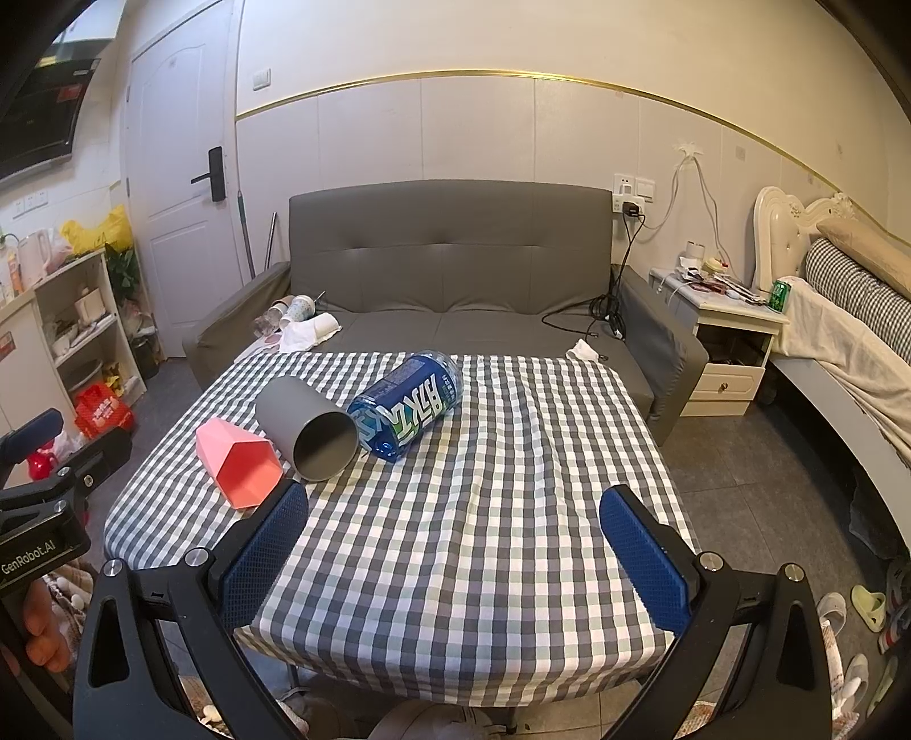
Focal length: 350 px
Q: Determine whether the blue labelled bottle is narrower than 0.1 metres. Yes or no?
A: yes
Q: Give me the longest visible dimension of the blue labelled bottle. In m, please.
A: 0.121 metres
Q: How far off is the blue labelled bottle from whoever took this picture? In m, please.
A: 0.296 metres
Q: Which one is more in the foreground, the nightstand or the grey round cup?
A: the grey round cup
